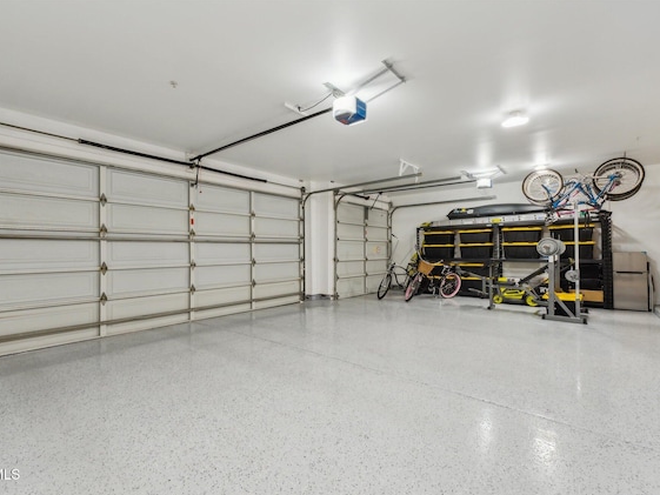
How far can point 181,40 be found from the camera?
89.2 inches

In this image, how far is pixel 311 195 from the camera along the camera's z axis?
23.0ft

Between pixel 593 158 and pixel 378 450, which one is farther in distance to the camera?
pixel 593 158

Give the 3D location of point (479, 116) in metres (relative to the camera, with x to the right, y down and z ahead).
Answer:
(1.76, -1.56, 3.85)

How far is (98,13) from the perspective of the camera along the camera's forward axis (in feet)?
6.45

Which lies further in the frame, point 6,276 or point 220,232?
point 220,232

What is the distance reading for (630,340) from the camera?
3.92 metres

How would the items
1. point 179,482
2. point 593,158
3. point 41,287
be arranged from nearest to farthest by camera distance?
point 179,482, point 41,287, point 593,158

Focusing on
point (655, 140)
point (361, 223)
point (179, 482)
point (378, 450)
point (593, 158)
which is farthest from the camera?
point (361, 223)

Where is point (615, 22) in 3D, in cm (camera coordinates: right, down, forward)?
(193, -153, 226)

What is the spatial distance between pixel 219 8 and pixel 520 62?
7.93 feet

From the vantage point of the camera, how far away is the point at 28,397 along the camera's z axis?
2204 millimetres

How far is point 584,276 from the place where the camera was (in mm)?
6273

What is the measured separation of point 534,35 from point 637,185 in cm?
415

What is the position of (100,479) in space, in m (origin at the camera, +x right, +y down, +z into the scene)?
(-1.08, 1.08, 1.41)

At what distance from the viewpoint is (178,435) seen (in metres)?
1.78

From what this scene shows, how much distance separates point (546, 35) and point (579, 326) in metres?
3.97

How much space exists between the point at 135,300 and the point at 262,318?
6.19 ft

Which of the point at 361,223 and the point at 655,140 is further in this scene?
the point at 361,223

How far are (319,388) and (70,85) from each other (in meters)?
3.53

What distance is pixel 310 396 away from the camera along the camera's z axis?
2304 millimetres

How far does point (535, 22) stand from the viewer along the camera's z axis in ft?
7.33

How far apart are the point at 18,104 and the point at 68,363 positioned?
2.75m
